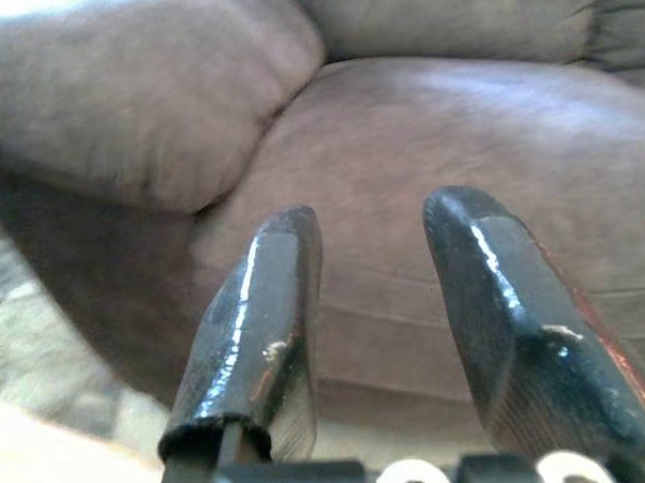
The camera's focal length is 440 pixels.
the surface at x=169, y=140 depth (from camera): 12.9 inches.
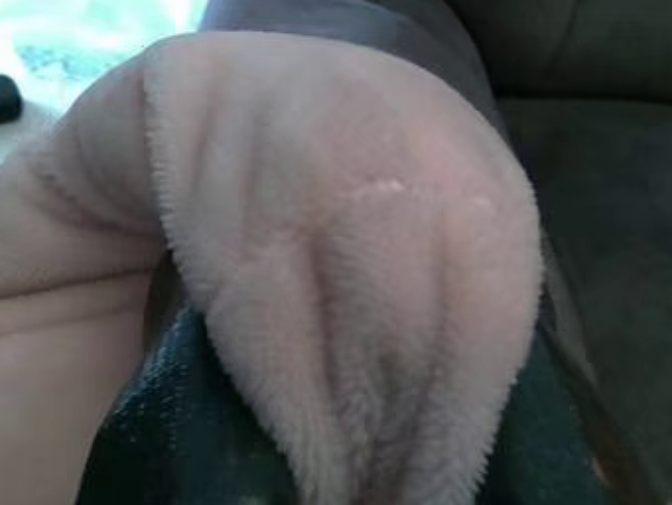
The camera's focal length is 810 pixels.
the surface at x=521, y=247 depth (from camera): 2.5 inches.
